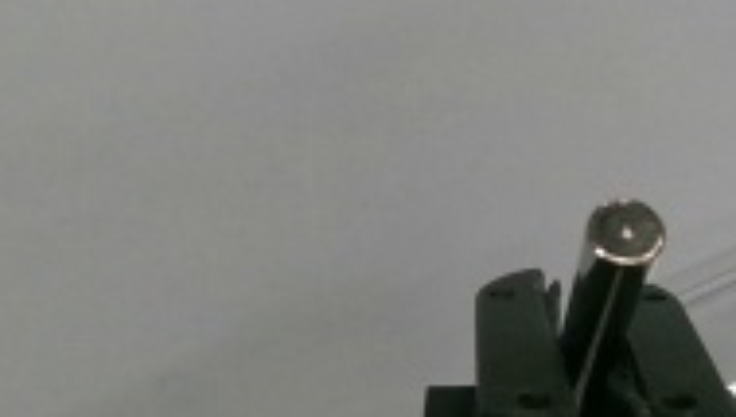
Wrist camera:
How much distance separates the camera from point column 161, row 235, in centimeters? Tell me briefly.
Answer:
The distance from the camera to point column 161, row 235 is 15.1 centimeters.
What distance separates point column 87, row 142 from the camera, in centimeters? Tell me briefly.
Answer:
The z-distance from the camera to point column 87, row 142 is 16.4 centimeters.
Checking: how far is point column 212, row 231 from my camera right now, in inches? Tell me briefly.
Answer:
The range from the camera to point column 212, row 231 is 5.9 inches.
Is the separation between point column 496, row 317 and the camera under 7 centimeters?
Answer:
No
